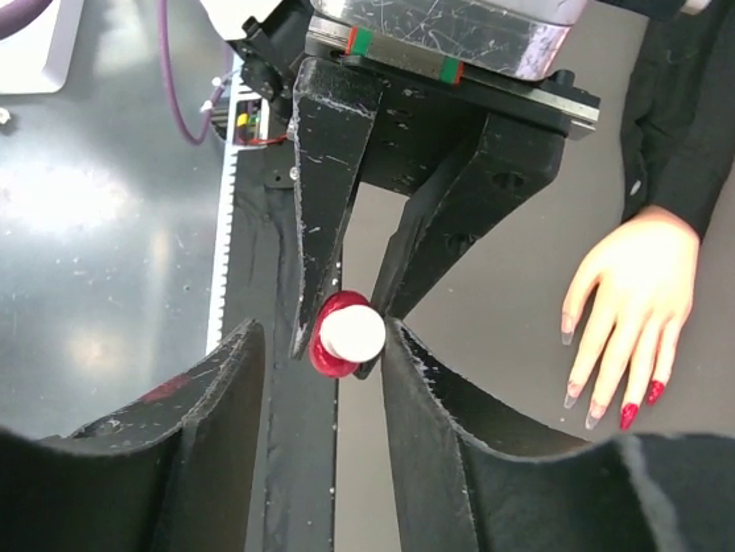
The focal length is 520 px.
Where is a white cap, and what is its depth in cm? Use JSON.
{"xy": [352, 332], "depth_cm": 13.5}
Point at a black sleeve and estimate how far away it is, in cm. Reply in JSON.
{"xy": [693, 94], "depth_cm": 43.4}
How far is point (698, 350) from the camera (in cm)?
42.2
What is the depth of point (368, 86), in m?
0.127
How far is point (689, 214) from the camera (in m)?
0.405
